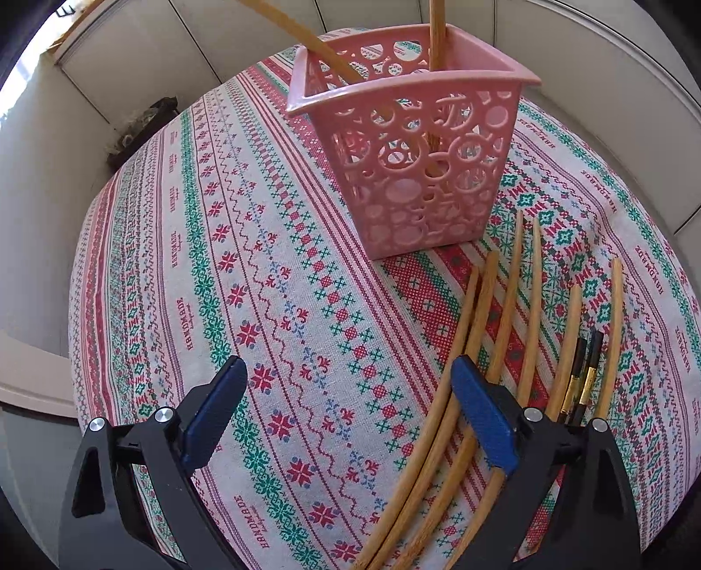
If you stretched a string from pixel (329, 398) straight to pixel (516, 433), how long would it be? Answer: Straight line: 100 millimeters.
Straight-line distance, pixel (359, 98) to pixel (288, 290)? Answer: It comes to 124 millimeters.
distance pixel (394, 221) and pixel (317, 293) Answer: My estimate is 64 millimeters.
Tell me the distance from the viewpoint to pixel (516, 433). Answer: It's roughly 63 millimeters from the lens.
Is it the case that pixel (317, 293) is closer to the camera than pixel (394, 221)? (Y/N) Answer: N
